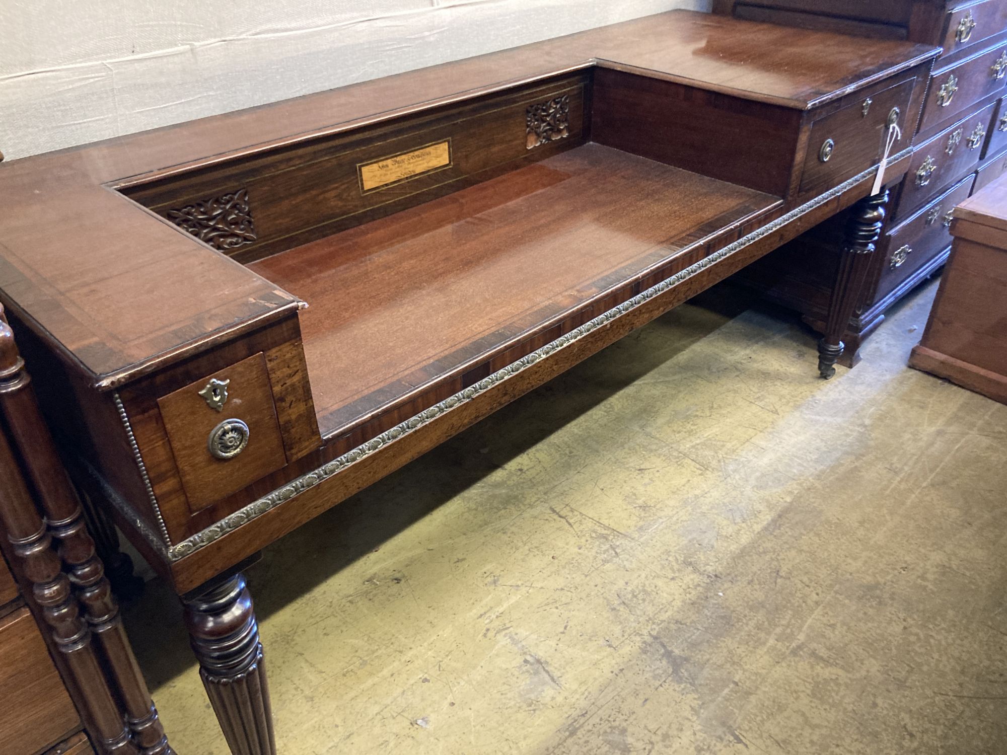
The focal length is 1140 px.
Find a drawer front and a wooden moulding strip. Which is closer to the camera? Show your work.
Drawer front: pixel (223, 432), depth ≈ 150.0 cm
Wooden moulding strip: pixel (469, 395), depth ≈ 176.2 cm
Depths: 150.0 < 176.2
Answer: drawer front
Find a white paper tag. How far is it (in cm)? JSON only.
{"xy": [884, 159], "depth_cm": 258.8}
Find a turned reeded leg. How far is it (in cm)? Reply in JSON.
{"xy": [851, 276], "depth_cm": 287.7}
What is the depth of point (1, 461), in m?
1.510
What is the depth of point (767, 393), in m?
2.994
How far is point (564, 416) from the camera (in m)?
2.900
